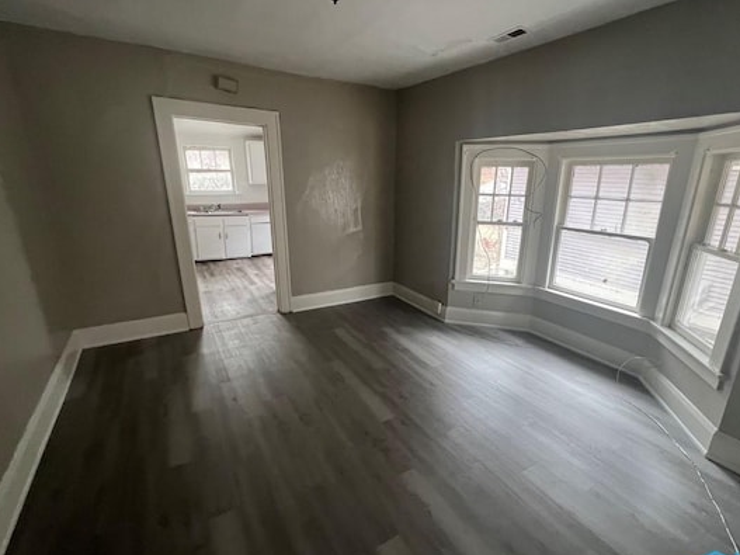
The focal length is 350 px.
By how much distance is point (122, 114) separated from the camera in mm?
2997

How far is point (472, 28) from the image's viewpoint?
2.38 m

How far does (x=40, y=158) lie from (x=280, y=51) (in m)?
1.99

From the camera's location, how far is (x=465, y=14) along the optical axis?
2.17 m

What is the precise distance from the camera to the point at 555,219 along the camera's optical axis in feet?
10.3

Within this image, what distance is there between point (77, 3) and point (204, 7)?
754 millimetres

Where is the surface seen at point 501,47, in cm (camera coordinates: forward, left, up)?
(270, -103, 178)

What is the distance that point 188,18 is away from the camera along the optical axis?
2.40m

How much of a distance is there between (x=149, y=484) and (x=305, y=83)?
3.55 m

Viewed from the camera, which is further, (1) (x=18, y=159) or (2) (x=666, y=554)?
(1) (x=18, y=159)

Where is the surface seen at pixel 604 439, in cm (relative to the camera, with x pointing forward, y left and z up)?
(202, -140, -96)

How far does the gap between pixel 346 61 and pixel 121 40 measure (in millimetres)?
1730

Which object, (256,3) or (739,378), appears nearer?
(739,378)

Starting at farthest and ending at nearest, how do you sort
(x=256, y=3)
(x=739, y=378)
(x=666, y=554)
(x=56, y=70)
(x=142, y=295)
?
(x=142, y=295), (x=56, y=70), (x=256, y=3), (x=739, y=378), (x=666, y=554)

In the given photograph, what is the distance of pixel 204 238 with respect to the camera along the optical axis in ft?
20.8

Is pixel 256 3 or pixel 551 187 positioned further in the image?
pixel 551 187

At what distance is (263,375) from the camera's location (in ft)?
9.17

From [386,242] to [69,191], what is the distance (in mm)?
3073

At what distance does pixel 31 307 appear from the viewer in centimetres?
229

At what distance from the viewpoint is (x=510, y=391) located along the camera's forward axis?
2.51 metres

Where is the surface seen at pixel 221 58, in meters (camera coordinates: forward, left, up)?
(3.18, 1.29, 1.92)

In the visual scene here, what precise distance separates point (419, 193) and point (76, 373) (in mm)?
3505

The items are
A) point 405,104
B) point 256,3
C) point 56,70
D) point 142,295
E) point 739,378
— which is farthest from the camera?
point 405,104
